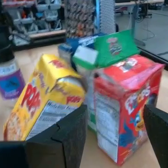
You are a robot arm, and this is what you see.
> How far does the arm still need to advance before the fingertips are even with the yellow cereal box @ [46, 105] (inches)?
1.3 inches.
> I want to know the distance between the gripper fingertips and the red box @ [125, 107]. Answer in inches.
1.3 inches.
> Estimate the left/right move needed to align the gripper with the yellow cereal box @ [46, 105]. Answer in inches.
Left 2.5 inches.
